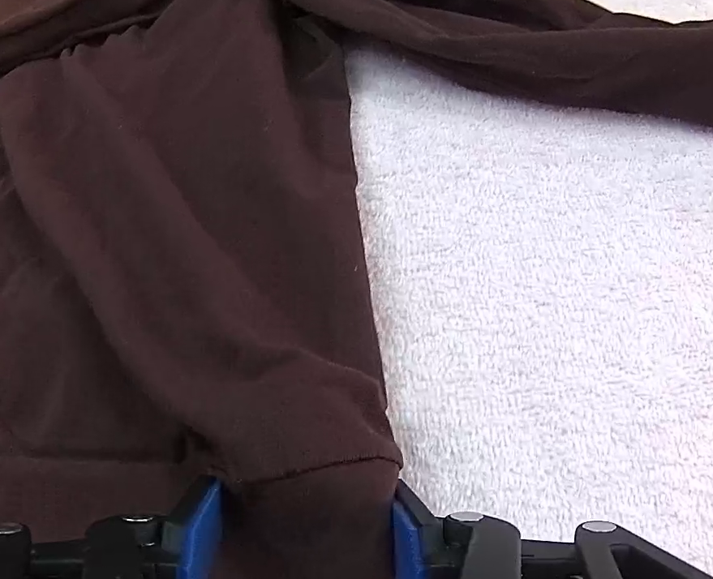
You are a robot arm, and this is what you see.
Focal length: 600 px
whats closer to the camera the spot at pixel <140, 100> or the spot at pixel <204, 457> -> spot at pixel <204, 457>
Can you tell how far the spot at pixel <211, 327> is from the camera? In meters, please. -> 0.157
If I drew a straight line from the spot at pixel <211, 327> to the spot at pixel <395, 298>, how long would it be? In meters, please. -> 0.063
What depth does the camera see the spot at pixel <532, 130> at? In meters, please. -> 0.230
